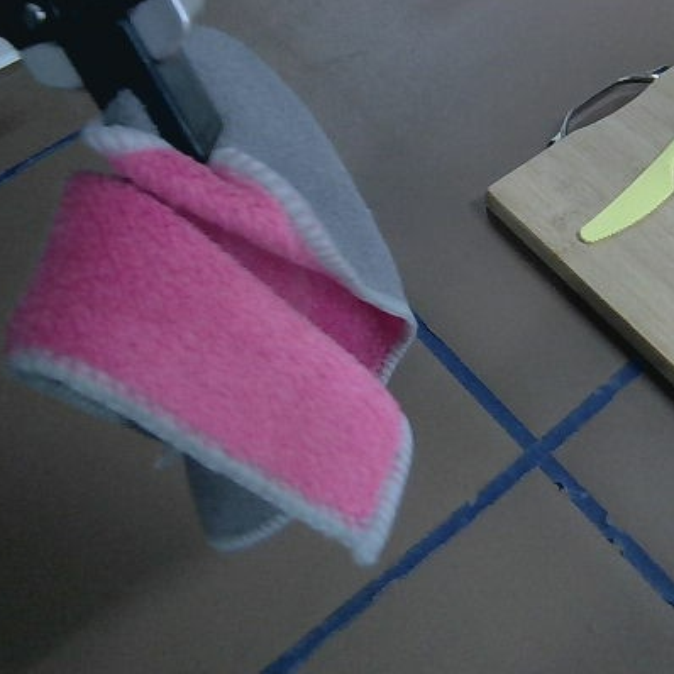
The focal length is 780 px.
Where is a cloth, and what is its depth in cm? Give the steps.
Position in the image: (215, 305)
Opposite edges: (87, 173), (410, 452)
Size in the image = sqrt((410 - 87)**2 + (452 - 173)**2) = 427 px
True size ~ 10.9 cm
Distance = focal length * true size / size in the image = 780 * 10.9 / 427 = 19.9 cm
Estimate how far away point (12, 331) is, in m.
0.18
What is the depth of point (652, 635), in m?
0.38
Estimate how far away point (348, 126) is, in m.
0.58
